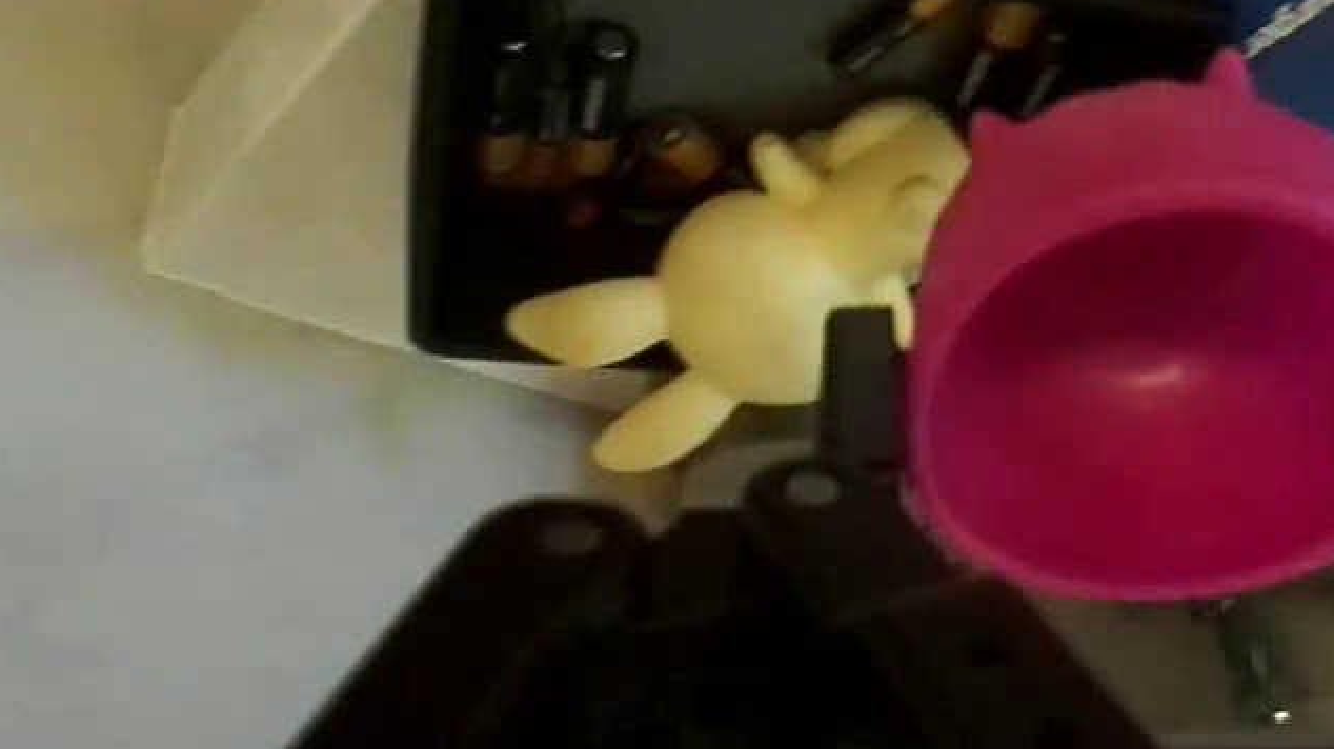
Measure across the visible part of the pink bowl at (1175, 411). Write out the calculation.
Real span ~ 5.7 cm
Edges: (1093, 94), (1233, 594)
Apparent span = sqrt((1233 - 1093)**2 + (594 - 94)**2) = 519 px
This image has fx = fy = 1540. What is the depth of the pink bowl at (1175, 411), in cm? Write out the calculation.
Depth = focal length * real span / apparent span = 1540 * 5.7 / 519 = 16.9 cm
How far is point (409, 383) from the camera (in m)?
0.51
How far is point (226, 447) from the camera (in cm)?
45.3
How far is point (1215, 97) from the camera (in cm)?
15.8
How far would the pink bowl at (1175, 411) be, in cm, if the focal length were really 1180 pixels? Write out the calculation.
Depth = focal length * real span / apparent span = 1180 * 5.7 / 519 = 13.0 cm
